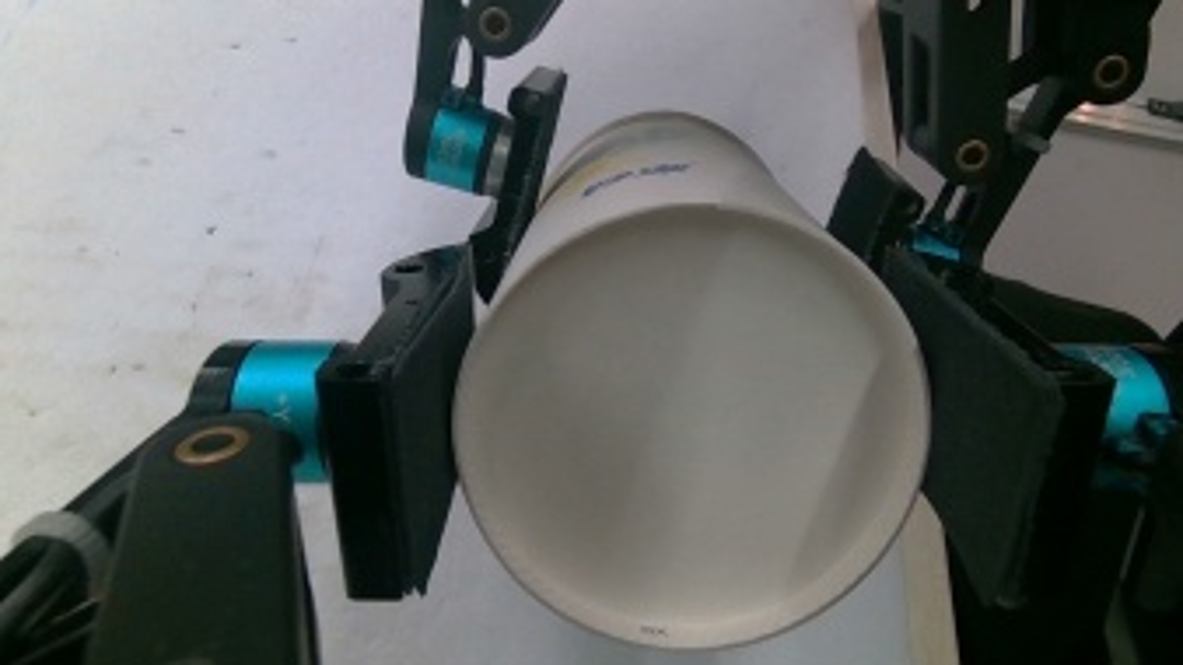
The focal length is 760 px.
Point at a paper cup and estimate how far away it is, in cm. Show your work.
Position in the image: (694, 390)
Endpoints: (511, 571), (836, 247)
Size in the image = √((836 − 511)² + (571 − 247)²) = 459 px
Actual size ≈ 4.9 cm
Distance = focal length × actual size ÷ size in the image = 760 × 4.9 ÷ 459 = 8.1 cm
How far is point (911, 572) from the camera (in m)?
0.182
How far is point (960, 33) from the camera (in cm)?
11.6
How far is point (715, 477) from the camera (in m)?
0.082
